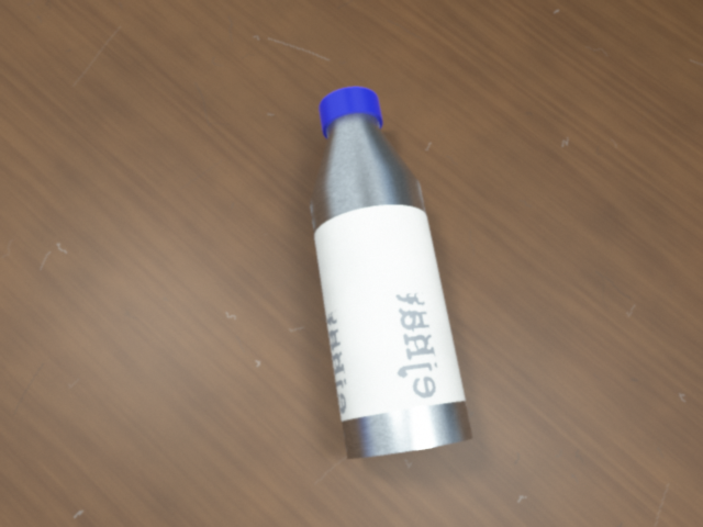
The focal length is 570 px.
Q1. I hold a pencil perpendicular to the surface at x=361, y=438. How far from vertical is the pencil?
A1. 52 degrees

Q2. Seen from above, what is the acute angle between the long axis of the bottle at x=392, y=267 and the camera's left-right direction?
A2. 81 degrees

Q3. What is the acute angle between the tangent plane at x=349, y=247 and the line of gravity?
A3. 58 degrees

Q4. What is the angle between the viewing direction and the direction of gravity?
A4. 18 degrees

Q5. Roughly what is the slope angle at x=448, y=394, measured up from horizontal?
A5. 37 degrees

